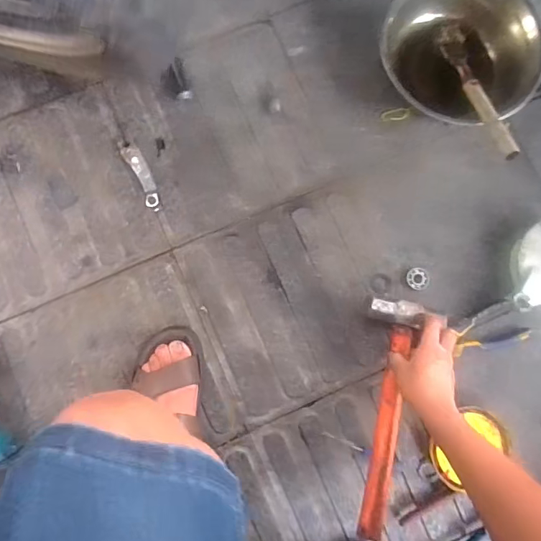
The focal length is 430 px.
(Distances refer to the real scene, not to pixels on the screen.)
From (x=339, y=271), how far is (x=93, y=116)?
0.460 m

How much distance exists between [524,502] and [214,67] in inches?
27.31

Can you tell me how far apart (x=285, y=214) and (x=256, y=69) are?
244mm

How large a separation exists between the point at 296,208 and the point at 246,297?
0.526 feet

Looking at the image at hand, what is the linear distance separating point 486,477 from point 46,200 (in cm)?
66.5

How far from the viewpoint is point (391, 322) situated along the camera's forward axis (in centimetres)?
65.2

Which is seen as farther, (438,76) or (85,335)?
(438,76)

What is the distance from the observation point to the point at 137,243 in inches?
26.15

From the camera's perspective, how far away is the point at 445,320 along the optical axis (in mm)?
643

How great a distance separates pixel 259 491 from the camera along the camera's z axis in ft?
2.147

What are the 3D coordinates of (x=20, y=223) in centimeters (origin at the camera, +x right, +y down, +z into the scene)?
(-37.7, -7.2, 64.0)

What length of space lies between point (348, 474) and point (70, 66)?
73.1 centimetres

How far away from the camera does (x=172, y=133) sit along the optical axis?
680 mm

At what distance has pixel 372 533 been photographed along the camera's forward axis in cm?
56.2

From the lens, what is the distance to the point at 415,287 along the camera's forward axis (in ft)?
2.225

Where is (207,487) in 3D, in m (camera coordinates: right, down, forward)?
(-0.030, 0.103, 0.207)

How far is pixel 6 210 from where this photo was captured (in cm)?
64.2

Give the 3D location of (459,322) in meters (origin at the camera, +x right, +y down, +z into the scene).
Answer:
(0.290, 0.080, 0.674)

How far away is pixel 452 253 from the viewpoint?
2.292 ft
